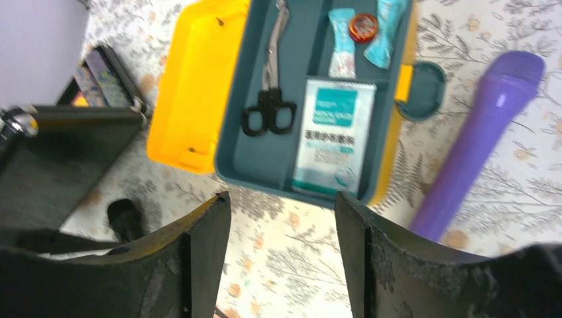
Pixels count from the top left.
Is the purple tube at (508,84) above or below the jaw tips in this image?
Above
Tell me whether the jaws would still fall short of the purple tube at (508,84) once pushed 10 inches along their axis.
No
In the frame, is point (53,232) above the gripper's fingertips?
No
